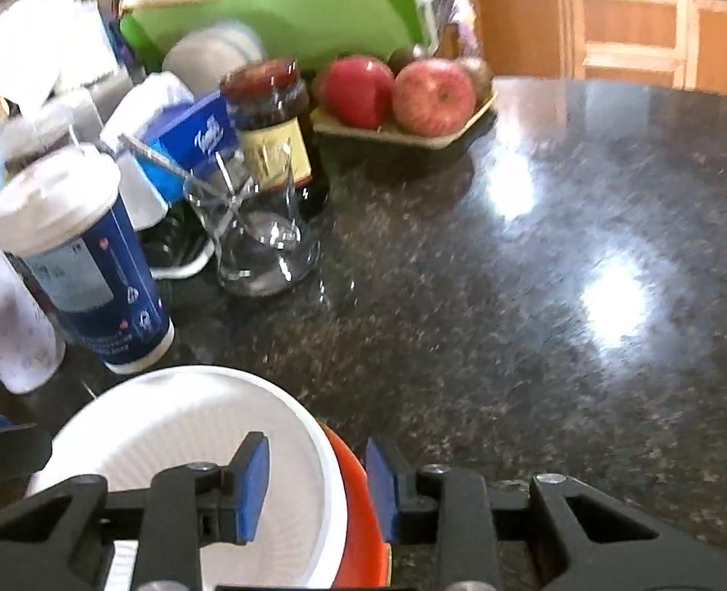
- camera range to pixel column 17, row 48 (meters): 0.404
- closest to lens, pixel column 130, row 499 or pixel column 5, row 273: pixel column 130, row 499
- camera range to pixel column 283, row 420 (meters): 0.180
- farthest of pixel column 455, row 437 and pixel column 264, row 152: pixel column 264, row 152
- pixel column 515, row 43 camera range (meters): 2.332
